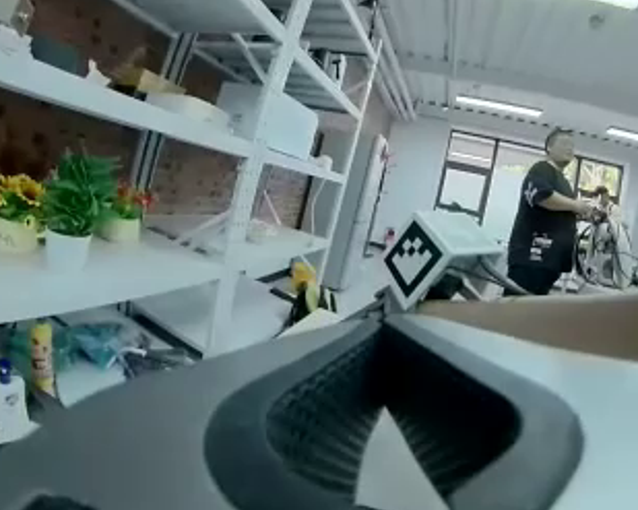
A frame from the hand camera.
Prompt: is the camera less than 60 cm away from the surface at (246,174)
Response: No

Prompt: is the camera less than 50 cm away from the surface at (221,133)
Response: No

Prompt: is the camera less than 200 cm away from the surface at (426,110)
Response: No

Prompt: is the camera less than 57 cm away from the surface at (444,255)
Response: Yes

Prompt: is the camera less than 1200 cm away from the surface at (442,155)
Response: Yes

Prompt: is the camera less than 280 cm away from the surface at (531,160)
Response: No

